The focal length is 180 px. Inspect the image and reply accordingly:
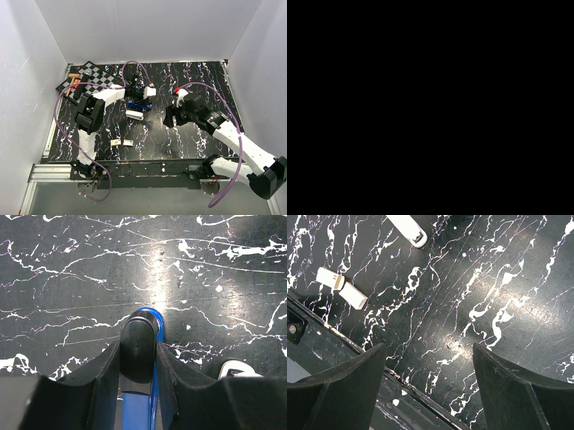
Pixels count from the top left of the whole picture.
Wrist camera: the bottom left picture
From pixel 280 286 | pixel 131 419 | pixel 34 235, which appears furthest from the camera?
pixel 34 235

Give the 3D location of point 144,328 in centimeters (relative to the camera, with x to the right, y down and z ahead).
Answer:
(0.3, 0.3, 12.6)

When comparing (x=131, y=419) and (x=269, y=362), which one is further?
(x=269, y=362)

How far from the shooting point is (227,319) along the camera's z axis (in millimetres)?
174

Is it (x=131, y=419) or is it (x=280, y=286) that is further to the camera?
(x=280, y=286)

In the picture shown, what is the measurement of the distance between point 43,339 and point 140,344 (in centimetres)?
14.8

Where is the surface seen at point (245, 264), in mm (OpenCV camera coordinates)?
(102, -58, 169)

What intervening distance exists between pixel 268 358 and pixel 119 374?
5.70 inches

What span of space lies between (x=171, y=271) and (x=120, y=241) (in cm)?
6.5

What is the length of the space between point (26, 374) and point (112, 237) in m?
0.20

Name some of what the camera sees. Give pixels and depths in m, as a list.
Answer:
- stapler (139, 349): 0.129 m

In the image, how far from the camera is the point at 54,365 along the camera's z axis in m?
0.21

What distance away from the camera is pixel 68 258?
0.20 meters

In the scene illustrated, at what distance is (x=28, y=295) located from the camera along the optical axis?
8.50 inches

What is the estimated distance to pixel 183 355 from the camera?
7.24 inches

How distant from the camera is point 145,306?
18.7 centimetres

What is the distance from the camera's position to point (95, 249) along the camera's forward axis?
19.7 cm

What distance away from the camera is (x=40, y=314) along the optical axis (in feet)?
0.70
